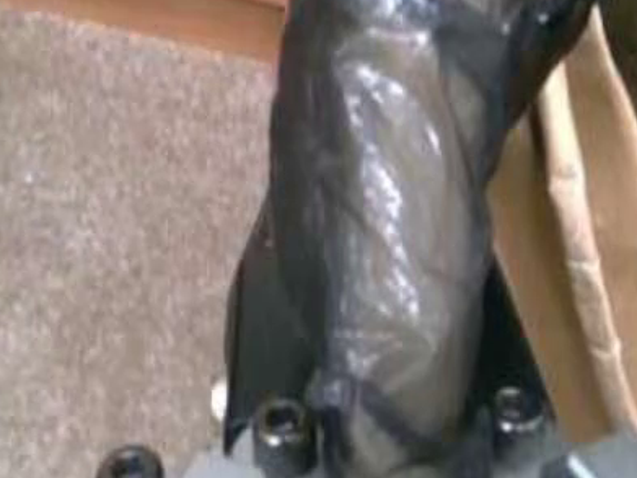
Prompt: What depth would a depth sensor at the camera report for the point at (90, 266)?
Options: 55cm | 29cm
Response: 55cm

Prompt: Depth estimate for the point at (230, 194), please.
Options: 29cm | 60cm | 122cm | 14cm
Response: 60cm

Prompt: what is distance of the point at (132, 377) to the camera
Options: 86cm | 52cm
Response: 52cm

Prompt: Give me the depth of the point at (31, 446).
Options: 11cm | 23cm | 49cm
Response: 49cm

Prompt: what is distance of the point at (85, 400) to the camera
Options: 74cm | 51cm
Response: 51cm

